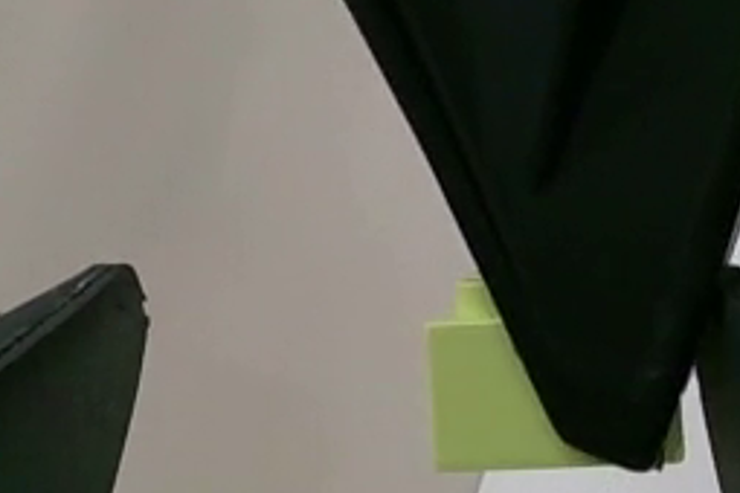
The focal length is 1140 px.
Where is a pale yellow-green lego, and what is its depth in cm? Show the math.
Pixel: (491, 424)
Edges: (433, 438), (527, 376)
Size in pixels = √((527 - 433)² + (438 - 376)²) = 113 px
True size ≈ 1.5 cm
Depth = focal length · true size / size in pixels = 1140 · 1.5 / 113 = 15.1 cm
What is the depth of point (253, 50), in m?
0.549
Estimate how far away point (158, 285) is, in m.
0.525
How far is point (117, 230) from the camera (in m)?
0.513
